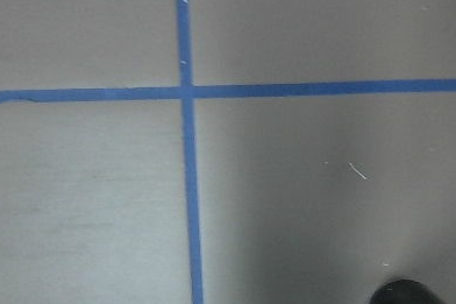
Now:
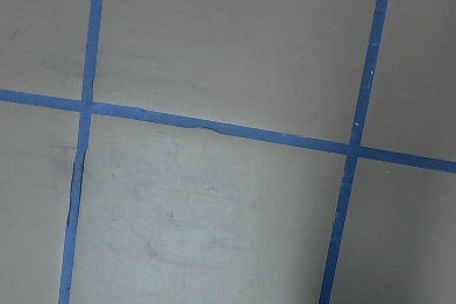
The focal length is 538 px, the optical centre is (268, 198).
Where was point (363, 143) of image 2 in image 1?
[195, 82]
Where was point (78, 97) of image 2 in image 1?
out of view
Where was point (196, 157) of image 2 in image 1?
[16, 135]
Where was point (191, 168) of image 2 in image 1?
[14, 148]
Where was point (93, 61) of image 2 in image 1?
out of view
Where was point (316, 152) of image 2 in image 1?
[147, 102]
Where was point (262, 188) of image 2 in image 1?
[97, 154]
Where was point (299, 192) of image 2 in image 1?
[139, 151]
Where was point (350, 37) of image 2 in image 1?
out of view
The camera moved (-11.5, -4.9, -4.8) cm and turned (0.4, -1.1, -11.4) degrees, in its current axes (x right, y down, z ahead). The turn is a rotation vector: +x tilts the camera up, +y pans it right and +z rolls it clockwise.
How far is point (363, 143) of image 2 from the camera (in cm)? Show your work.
In image 1: (195, 82)
Lens distortion: small
Without the rotation = (195, 82) rotated by (-0.4, 1.1, 11.4) degrees = (229, 75)
Disparity in x = 229 - 363 = -134 px
Pixels from centre = 229 - 268 = -39 px
Depth = (focal length · move right - pixels from centre · move ahead) / disparity = (538 · (-11.5) - (-39) · (-4.8)) / (-134) = (-6187 - 187.2) / (-134) = -6374.2 / (-134) = 47.6 cm
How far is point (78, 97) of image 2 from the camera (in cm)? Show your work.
In image 1: out of view, so can't triangulate
Depth ≈ 47.7 cm
